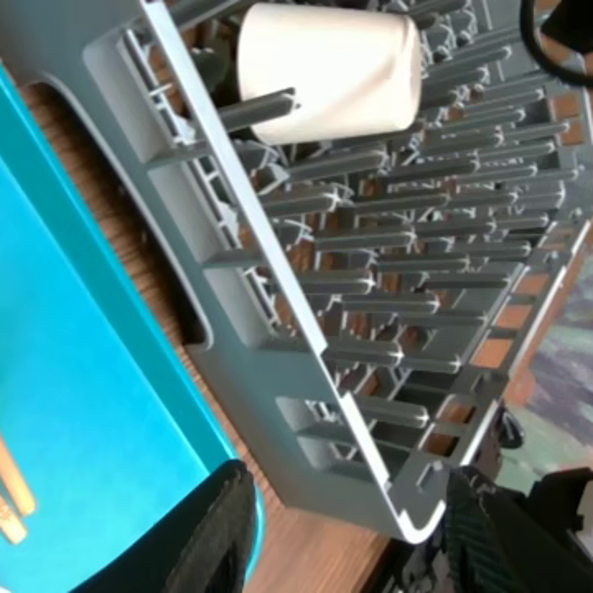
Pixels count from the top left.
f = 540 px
<question>Which side should I shove the teal tray at <111, 430> from, right or left, so it slides out of the frame across the more distant side edge?</question>
<answer>Left</answer>
<question>In a list sorted by increasing x-coordinate, would an object exactly at the image centre come before or after the teal tray at <111, 430>?</question>
<answer>After</answer>
